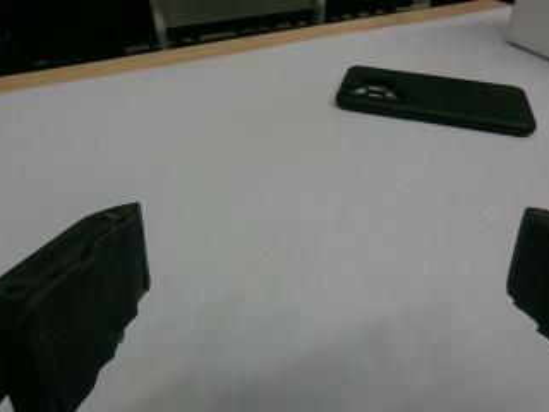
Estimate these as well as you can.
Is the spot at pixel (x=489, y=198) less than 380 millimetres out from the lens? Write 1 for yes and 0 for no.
1
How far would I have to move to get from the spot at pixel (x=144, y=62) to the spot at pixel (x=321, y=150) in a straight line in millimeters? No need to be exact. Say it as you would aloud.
two hundred eighty-four millimetres
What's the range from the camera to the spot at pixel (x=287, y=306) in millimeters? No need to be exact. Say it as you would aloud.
one hundred eighty-four millimetres
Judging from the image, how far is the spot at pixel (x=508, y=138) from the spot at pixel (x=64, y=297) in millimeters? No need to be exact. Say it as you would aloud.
three hundred twenty-three millimetres
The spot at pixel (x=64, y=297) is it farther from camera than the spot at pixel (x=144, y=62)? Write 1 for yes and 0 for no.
0
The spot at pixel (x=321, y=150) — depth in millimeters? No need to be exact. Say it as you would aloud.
two hundred eighty millimetres
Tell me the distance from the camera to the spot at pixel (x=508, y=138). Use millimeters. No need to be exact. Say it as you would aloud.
two hundred eighty-seven millimetres
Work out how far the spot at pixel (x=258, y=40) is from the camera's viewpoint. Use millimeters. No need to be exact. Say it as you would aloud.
five hundred two millimetres
